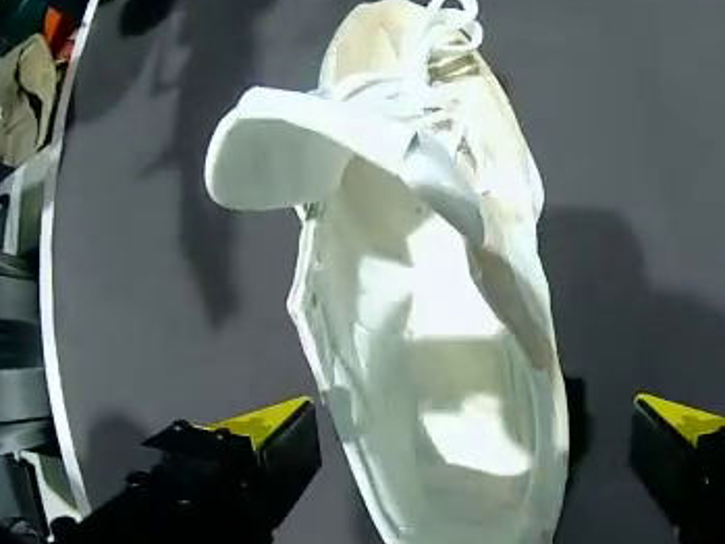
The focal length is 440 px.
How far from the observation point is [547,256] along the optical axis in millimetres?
220

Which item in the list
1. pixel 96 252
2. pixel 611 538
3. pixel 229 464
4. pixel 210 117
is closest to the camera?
pixel 229 464

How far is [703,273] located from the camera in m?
0.190

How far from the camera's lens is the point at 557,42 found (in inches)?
9.06

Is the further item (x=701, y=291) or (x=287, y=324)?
(x=287, y=324)

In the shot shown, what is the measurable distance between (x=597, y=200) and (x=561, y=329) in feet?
0.244

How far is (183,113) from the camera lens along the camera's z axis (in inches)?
12.30

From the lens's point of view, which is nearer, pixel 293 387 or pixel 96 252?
pixel 293 387

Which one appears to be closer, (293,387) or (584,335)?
(584,335)

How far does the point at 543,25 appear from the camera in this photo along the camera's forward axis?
0.234 meters

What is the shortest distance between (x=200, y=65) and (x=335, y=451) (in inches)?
11.80

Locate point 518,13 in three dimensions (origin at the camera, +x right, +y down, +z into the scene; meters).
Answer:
(0.094, -0.171, 0.240)

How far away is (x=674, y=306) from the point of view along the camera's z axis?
19.4 centimetres

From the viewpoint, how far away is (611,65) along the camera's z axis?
218mm

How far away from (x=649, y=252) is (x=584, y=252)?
0.038 m

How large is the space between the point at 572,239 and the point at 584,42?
132 mm

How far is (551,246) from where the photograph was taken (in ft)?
0.721

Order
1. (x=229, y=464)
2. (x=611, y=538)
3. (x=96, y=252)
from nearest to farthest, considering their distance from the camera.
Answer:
(x=229, y=464) < (x=611, y=538) < (x=96, y=252)

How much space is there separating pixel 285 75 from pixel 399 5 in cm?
11.0

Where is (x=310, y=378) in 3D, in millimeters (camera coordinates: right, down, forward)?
(-32, 62, 253)

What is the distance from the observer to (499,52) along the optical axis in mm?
241

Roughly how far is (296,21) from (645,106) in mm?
252

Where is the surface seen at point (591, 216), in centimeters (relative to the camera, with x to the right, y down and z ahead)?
(12.3, -3.0, 21.4)
